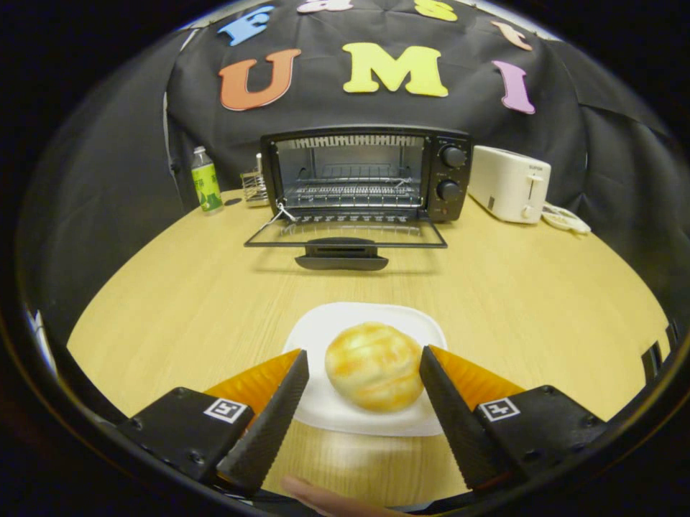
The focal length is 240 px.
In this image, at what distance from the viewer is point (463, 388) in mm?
84

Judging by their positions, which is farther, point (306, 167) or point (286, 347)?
point (306, 167)

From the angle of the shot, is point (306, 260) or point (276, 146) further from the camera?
point (276, 146)

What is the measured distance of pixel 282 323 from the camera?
0.221m

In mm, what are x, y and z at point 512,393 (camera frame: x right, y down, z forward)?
(74, 70, 69)

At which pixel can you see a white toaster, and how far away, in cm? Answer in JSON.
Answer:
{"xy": [509, 184], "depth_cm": 34.9}

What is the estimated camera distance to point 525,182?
12.87 inches

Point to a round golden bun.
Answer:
[374, 366]

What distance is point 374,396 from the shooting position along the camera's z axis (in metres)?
0.119

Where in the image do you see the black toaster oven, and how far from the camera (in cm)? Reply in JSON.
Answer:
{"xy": [366, 174], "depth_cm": 53.1}

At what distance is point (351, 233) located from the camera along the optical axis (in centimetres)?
38.1

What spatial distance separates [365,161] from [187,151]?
0.725m

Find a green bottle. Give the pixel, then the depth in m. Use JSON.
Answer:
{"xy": [206, 179], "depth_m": 0.470}

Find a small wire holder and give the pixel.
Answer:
(251, 187)

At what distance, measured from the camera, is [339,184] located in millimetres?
528

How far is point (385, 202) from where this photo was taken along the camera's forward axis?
1.309ft

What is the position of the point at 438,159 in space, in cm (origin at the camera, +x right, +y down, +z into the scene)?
(13.6, -17.3, 30.6)

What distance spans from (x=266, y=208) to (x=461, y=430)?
56.0cm

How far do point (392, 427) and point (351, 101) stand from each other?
85.0 cm

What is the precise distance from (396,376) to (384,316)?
0.321ft

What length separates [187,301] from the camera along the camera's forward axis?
0.251 m

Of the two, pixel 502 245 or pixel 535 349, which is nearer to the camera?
pixel 535 349

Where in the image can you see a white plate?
(359,319)
